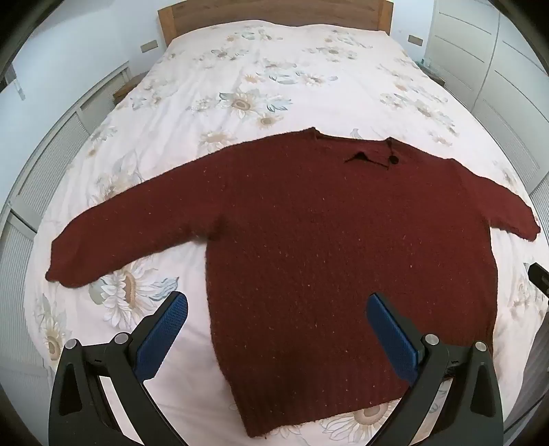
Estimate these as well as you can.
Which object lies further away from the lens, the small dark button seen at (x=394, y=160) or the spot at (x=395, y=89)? The spot at (x=395, y=89)
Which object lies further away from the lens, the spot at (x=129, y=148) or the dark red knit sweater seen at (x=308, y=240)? The spot at (x=129, y=148)
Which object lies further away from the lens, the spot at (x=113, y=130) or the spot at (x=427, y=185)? The spot at (x=113, y=130)
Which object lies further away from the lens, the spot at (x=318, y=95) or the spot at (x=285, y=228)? The spot at (x=318, y=95)
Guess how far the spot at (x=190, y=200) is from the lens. About 30.8 cm
